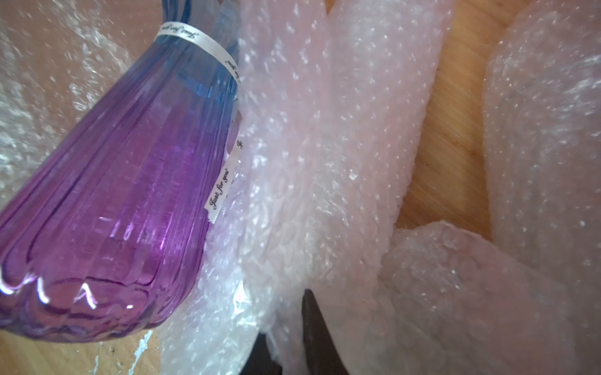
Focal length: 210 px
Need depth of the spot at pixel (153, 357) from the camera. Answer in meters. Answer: 0.171 meters.
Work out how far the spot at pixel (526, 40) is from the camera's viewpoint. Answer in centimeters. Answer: 16.0 centimeters.
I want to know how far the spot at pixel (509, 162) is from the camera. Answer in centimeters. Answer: 15.5 centimeters.
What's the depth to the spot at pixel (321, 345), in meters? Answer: 0.065 meters.
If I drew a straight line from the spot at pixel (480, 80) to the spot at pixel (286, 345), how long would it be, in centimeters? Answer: 28.7 centimeters.
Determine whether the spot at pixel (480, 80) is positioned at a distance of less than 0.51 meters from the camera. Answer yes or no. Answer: Yes.
